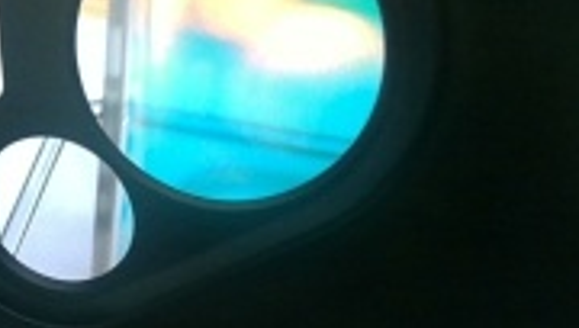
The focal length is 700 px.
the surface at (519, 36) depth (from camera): 70 mm
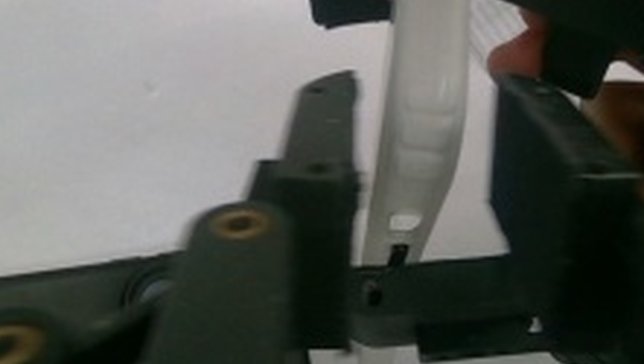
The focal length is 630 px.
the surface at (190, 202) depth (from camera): 251 mm
